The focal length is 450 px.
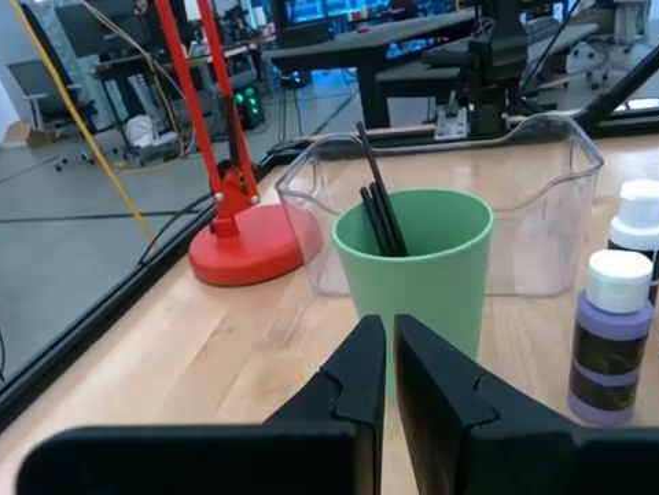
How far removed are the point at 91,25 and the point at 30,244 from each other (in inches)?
77.42

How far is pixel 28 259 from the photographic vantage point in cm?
287.5

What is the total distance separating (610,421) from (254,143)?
4187 millimetres

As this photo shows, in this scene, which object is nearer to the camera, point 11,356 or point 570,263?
point 570,263

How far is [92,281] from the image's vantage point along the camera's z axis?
2.452m

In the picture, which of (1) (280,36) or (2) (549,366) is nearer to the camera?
(2) (549,366)

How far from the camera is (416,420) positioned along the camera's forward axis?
8.3cm

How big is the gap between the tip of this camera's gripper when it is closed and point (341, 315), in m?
0.278

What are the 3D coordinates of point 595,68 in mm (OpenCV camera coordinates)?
(2226, -1500, 3637)

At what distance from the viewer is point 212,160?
459 millimetres

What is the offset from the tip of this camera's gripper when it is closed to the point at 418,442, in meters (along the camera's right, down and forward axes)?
(0.003, 0.016, -0.027)

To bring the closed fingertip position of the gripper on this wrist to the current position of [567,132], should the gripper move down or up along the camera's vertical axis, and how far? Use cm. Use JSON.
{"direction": "up", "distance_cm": 12.5}

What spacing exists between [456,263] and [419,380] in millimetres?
139

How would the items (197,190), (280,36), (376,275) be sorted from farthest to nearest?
(197,190) > (280,36) > (376,275)

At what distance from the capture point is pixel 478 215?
0.800ft

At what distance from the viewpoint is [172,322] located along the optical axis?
16.62 inches

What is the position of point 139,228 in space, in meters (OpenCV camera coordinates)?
(-1.262, -0.123, 2.993)

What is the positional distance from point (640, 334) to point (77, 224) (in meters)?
3.649

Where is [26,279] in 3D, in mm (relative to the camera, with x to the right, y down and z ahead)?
(-1756, 188, 2613)

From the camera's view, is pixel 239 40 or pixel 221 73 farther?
pixel 239 40

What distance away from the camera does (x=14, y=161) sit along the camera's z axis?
5.162 meters

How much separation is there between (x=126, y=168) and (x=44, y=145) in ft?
6.170

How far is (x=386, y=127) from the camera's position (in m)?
1.194

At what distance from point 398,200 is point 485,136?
19.00 inches

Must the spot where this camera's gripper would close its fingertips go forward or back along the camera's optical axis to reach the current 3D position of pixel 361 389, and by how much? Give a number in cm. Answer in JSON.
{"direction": "back", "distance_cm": 4.2}

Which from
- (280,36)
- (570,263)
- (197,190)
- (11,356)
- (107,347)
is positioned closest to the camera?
(570,263)

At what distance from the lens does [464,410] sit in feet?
0.202
